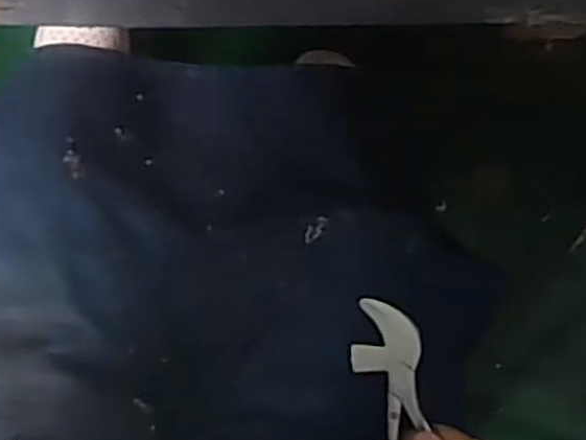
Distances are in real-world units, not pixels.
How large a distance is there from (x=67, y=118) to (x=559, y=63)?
2.354 feet

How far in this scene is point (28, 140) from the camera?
1.708ft

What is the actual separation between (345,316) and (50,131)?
230mm

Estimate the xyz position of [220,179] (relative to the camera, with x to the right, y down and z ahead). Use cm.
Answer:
(-5.2, -2.9, 57.9)

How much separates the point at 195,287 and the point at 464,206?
0.62 metres

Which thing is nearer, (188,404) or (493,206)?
(188,404)

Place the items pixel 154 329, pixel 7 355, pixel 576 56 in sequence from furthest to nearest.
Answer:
1. pixel 576 56
2. pixel 154 329
3. pixel 7 355

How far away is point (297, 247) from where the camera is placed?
548 millimetres

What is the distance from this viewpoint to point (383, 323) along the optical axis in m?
0.49

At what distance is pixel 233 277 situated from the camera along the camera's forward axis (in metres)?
0.55

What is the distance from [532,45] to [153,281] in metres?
0.71

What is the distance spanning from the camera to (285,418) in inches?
21.00

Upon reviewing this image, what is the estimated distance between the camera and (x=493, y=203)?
1.08 meters

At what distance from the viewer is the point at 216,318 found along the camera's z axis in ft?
1.78

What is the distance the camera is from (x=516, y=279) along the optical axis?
3.563ft

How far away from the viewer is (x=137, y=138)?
55.5cm

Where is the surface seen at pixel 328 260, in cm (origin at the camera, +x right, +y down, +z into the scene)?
(2.4, 2.8, 54.1)

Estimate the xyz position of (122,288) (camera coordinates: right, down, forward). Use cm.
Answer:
(-11.4, 4.6, 52.5)

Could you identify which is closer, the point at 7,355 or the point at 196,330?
the point at 7,355

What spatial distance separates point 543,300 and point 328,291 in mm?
638

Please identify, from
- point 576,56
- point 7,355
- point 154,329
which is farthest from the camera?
point 576,56

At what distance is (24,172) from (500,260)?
739 millimetres

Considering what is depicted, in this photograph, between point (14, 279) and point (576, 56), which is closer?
point (14, 279)
